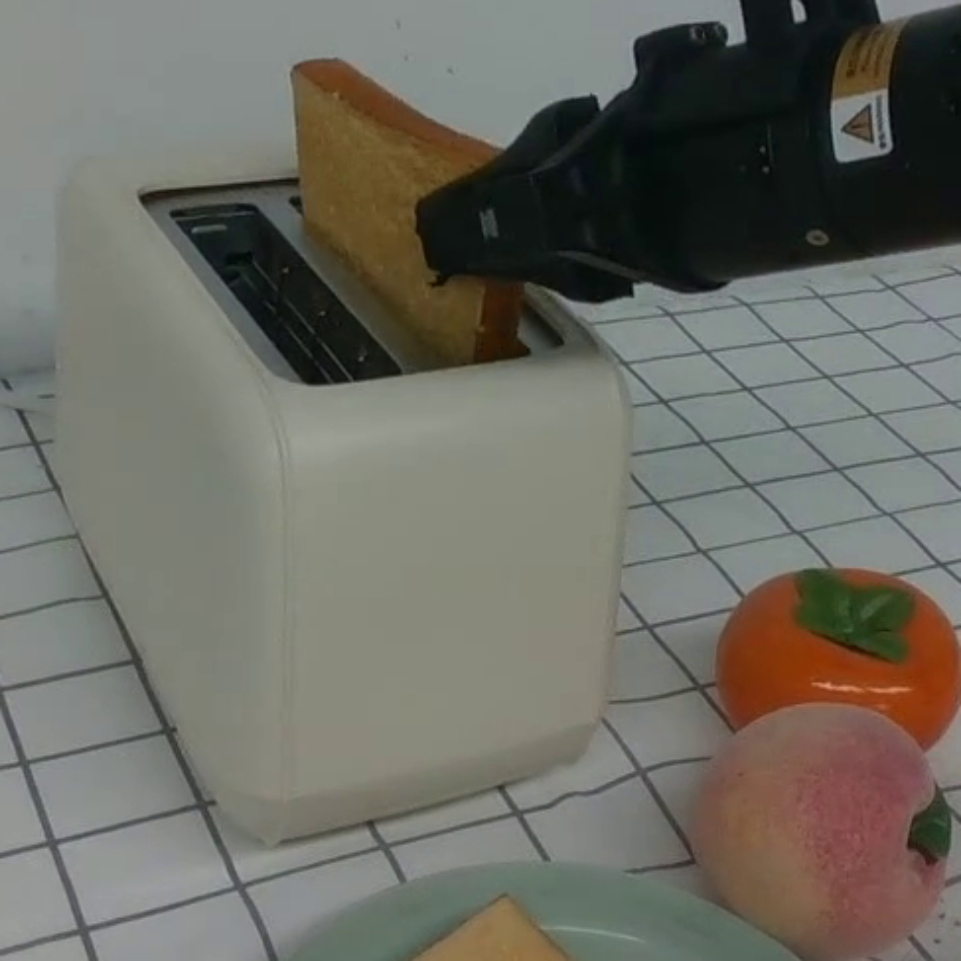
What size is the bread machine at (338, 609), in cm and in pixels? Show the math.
Real span ~ 17.0 cm
Endpoints: (335, 827), (344, 266)
Span in the image = sqrt((344 - 335)**2 + (827 - 266)**2) = 561 px
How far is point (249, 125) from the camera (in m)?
0.773
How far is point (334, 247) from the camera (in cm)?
56.1
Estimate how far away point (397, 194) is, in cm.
52.3
